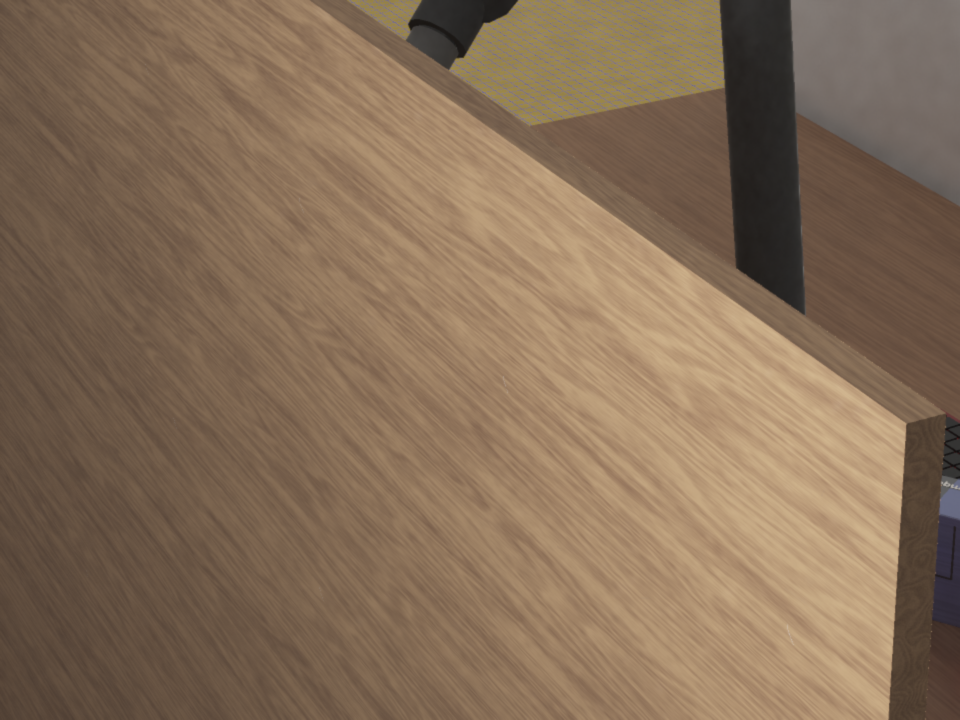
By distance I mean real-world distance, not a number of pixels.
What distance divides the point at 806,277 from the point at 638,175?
12.72 inches

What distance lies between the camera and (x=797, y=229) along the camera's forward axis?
2002 mm

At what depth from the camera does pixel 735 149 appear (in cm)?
197.3

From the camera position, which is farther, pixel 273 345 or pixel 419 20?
pixel 419 20

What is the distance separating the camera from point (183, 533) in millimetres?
2093

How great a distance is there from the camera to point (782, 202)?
198.2 centimetres

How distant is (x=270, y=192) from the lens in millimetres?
1730

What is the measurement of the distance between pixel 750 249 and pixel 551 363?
648 millimetres

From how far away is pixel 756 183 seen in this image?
1974 millimetres

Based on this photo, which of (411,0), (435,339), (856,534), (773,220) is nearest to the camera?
(856,534)

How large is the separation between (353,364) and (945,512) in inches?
22.98

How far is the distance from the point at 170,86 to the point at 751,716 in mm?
802

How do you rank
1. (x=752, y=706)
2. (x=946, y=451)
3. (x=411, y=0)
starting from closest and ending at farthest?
1. (x=752, y=706)
2. (x=946, y=451)
3. (x=411, y=0)

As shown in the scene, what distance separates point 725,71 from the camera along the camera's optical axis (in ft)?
6.416

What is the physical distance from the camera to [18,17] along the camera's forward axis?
7.274 ft

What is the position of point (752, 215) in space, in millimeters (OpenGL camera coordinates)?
(208, 110, -1988)

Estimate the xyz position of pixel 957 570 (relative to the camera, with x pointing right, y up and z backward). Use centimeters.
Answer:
(37.2, -16.4, -202.9)

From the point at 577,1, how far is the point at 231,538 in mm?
3714

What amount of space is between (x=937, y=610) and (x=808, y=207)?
846 millimetres

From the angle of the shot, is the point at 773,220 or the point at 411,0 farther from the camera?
the point at 411,0

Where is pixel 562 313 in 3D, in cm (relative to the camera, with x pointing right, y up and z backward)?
(4.3, 2.4, -135.7)

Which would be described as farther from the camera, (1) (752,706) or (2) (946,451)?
(2) (946,451)

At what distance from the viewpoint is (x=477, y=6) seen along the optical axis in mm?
2048
